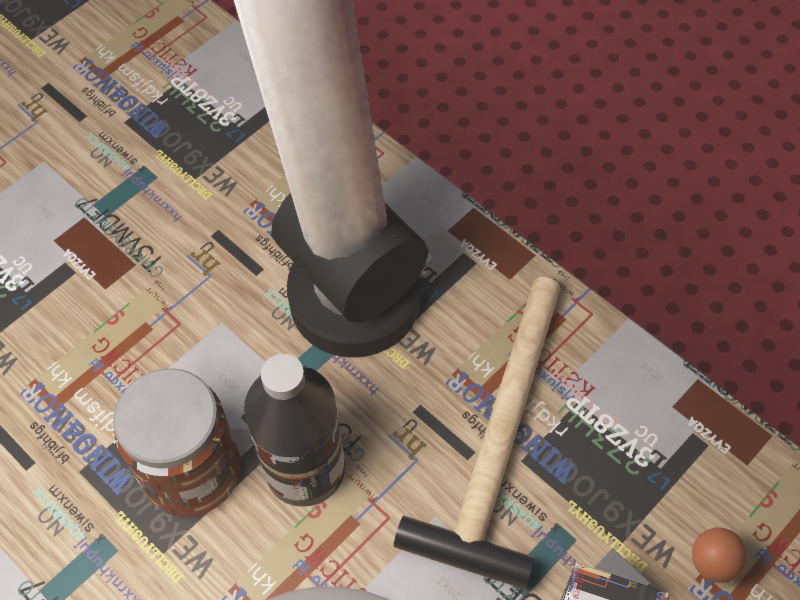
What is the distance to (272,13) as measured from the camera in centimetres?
64.5

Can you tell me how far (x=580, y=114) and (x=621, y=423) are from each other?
49.54 inches

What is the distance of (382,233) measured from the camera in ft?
2.95

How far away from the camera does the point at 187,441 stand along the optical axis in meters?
0.84

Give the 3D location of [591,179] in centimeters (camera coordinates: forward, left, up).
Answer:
(205.8, -35.0, 22.0)

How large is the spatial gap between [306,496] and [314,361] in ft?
0.45

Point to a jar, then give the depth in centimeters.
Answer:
[177, 442], 83.9 centimeters

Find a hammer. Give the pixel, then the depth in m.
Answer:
(491, 463), 0.927 m

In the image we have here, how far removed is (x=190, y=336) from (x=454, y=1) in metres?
1.45

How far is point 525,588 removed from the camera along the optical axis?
0.89 metres

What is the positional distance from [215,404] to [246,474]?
0.389ft

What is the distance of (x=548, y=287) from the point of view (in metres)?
1.01

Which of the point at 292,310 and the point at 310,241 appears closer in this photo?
the point at 310,241

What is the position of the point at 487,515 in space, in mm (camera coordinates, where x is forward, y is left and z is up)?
(910, -71, -174)

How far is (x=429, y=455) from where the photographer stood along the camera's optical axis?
0.96 m

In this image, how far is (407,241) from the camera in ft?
2.96

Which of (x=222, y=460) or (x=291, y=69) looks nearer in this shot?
(x=291, y=69)

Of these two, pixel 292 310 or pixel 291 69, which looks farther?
pixel 292 310

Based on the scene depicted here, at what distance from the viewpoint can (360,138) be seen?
777mm
